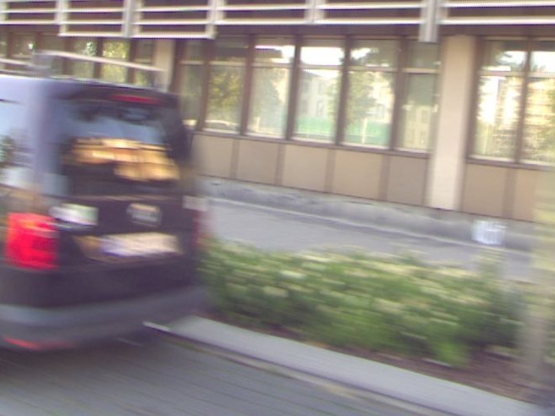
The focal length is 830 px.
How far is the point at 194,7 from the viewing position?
18.6 m

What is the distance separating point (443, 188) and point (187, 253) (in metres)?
9.78

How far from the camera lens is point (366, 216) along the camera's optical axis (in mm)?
15764

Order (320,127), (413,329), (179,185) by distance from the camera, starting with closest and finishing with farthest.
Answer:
(179,185), (413,329), (320,127)

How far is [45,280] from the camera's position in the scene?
4.72 meters

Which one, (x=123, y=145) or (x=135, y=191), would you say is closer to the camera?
(x=135, y=191)

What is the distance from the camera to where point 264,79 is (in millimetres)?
17802

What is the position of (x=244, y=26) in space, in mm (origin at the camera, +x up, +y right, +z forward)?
(3395, -640, 16155)

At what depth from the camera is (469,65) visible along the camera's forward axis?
1438 centimetres

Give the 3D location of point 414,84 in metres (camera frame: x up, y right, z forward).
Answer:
(2.24, 2.58, 15.54)

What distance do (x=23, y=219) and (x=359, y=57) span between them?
12.4 m

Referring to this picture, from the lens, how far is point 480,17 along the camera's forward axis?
14.2m

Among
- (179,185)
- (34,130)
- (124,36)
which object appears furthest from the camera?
(124,36)

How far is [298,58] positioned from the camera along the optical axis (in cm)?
1688

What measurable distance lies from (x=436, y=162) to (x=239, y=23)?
4.74 meters

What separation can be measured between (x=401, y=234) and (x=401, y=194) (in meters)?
0.74

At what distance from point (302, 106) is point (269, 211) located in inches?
89.2

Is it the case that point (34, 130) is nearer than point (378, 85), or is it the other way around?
point (34, 130)

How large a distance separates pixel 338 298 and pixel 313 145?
10.4 metres

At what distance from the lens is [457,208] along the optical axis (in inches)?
573

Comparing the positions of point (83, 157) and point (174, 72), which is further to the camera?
point (174, 72)

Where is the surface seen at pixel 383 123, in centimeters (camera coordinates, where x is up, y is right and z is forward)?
(156, 205, 1597)

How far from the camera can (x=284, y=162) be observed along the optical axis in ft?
55.7
